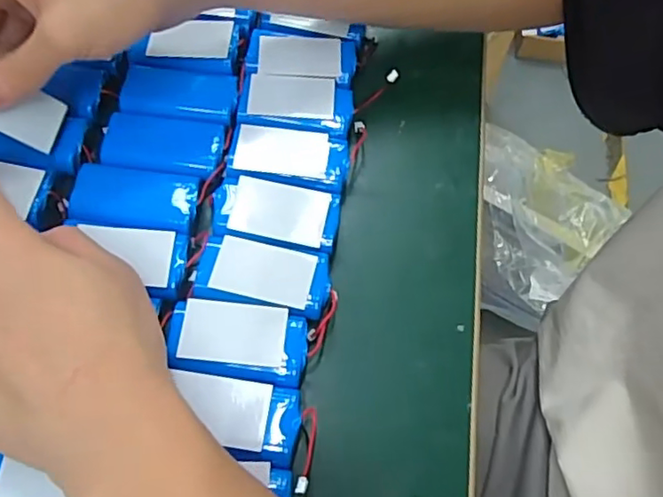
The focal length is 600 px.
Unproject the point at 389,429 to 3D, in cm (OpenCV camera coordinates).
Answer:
(2.9, 9.0, 29.8)

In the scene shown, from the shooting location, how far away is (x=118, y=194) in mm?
329

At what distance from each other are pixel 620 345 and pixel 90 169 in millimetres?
339

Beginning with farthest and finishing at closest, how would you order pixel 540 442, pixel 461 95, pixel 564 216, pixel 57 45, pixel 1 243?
pixel 564 216 > pixel 540 442 > pixel 461 95 > pixel 57 45 > pixel 1 243

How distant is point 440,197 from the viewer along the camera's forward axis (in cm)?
35.5

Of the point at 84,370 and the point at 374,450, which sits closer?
the point at 84,370

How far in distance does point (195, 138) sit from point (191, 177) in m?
0.025

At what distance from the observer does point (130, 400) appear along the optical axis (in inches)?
8.90

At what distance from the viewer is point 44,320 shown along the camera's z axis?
9.43 inches

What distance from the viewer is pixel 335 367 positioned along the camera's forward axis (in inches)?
12.24

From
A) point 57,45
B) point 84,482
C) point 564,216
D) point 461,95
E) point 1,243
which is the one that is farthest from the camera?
point 564,216

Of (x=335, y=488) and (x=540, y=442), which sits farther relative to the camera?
(x=540, y=442)

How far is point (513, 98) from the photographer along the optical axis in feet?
3.693

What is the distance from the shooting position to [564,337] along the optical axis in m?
0.421

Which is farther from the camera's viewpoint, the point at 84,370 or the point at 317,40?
the point at 317,40

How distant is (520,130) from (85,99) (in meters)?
0.965

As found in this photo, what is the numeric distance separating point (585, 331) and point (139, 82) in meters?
0.330

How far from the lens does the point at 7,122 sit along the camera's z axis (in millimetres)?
308

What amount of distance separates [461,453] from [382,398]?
1.81 inches

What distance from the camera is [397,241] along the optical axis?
343 mm

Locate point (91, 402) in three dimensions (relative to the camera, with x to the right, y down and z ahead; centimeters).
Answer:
(-9.1, 5.8, 22.5)

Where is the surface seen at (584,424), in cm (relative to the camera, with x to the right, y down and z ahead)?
(16.7, 11.6, 39.9)

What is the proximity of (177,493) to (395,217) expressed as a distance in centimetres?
19.5
